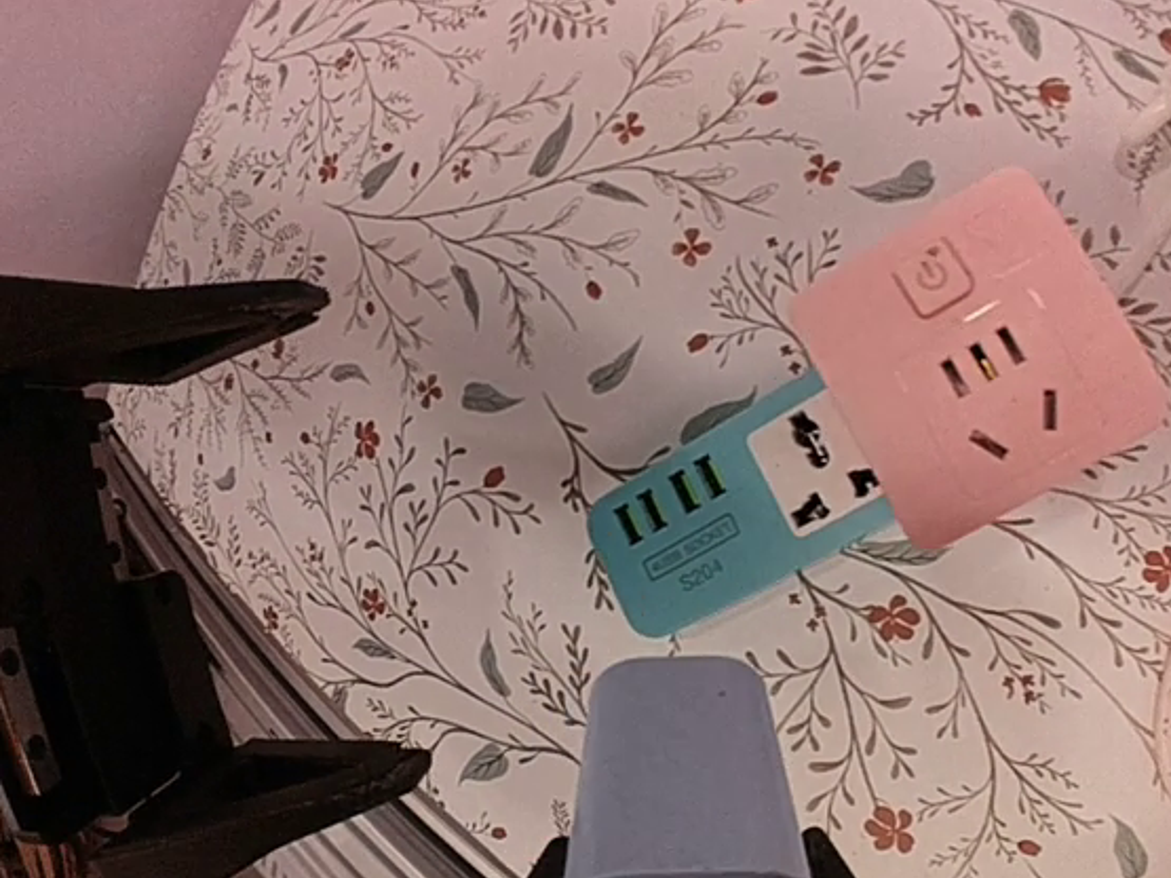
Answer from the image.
Suppose the pink socket cube at column 982, row 361 is centered in the frame; which way should the camera turn to center the blue power strip at column 697, row 535 instead, left or right? Answer in JSON.
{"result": "left"}

A robot computes the horizontal offset from the blue power strip at column 697, row 535 to the pink socket cube at column 982, row 361 in image pixels, with x increasing rightward. Is that offset negative or positive? Answer in JSON.
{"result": "positive"}

